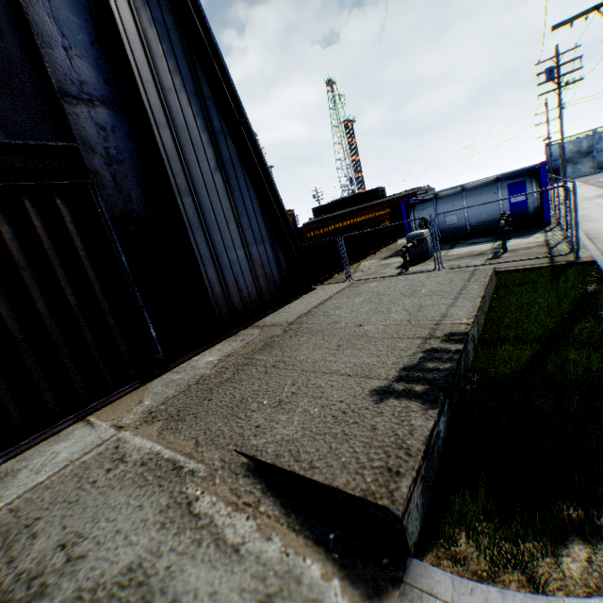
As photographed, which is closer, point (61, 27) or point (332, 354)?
point (332, 354)

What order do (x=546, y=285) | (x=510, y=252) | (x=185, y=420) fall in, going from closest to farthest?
(x=185, y=420) < (x=546, y=285) < (x=510, y=252)

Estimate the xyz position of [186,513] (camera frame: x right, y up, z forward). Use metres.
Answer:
(-1.16, -2.13, 3.03)

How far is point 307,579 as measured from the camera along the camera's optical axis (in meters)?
2.44

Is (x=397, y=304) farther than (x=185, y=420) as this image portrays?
Yes

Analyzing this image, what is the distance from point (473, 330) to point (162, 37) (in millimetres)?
10328

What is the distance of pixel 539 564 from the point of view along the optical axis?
220cm

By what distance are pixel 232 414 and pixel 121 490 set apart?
5.08 ft

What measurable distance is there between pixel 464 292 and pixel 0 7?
10.5m

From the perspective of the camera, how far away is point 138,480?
142 inches

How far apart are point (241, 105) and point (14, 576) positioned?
1092cm

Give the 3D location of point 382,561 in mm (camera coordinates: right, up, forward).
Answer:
(675, -2174, 2525)

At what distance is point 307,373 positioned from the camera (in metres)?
5.14

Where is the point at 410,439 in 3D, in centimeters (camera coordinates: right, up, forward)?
(112, -143, 312)

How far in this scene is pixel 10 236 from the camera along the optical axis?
17.2 feet

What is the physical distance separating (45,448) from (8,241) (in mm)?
3565

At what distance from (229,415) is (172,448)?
0.83m

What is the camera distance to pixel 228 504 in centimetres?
308

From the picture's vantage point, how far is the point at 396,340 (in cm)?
548

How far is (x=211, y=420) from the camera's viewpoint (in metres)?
4.48

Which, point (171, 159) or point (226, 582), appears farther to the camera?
point (171, 159)

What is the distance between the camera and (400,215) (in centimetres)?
2823

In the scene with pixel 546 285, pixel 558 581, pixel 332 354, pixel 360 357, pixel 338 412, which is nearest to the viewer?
pixel 558 581
